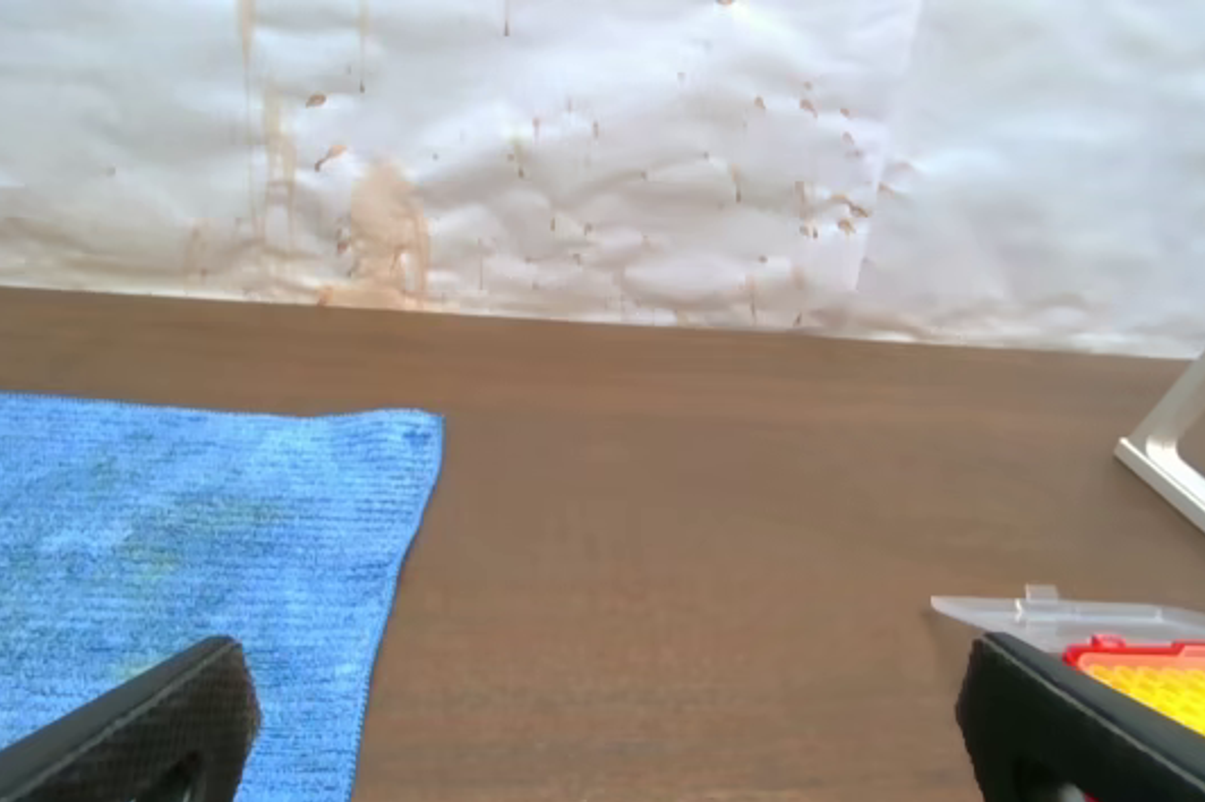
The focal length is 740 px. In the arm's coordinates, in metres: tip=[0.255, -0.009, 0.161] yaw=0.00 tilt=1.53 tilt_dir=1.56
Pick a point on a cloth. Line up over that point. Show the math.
Cloth: at (109, 531)
Where the gripper would land: below the picture
Offset right in the picture ≈ -0.226 m
Offset up in the picture ≈ 0.195 m
Picture right, in the arm's axes = (cos(yaw), sin(yaw)) = (cos(0.00), sin(0.00)) = (1.000, 0.000)
Picture up, in the arm's axes = (-sin(yaw), cos(yaw)) = (0.000, 1.000)
Move = offset right · picture right + offset up · picture up = -0.226 · (1.000, 0.000) + 0.195 · (0.000, 1.000) = (-0.226, 0.195) m
New position = tip + move = (0.255, -0.009) + (-0.226, 0.195) = (0.029, 0.186) m
Distance to move = √((-0.226)² + 0.195²) = 0.298 m
Already lined up (within 0.02 m)? 0.298 ≥ 0.02, so no
